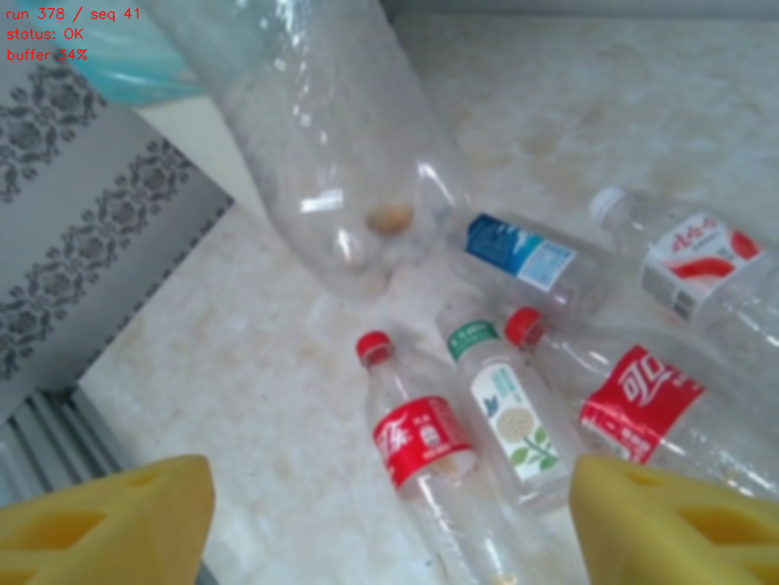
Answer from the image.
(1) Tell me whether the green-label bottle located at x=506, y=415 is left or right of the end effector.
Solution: Right
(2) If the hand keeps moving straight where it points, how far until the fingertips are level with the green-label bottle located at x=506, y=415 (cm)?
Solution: About 17.5 centimeters
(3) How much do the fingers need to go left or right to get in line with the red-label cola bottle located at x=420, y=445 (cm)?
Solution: 2.0 centimeters right
